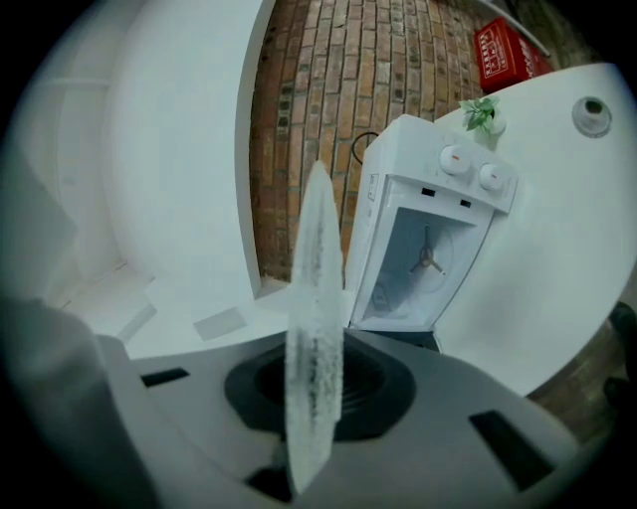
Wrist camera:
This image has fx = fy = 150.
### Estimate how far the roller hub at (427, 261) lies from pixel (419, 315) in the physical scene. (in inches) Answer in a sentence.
The distance is about 6.0 inches.

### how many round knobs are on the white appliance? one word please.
two

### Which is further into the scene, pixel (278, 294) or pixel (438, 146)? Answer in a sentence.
Pixel (278, 294) sits farther back.

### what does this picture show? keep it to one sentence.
a wrist camera view of an open white microwave on a white table, with a small green plant beside it, a brick-patterned surface behind, a red box near the top, and a pale translucent gripper finger in front.

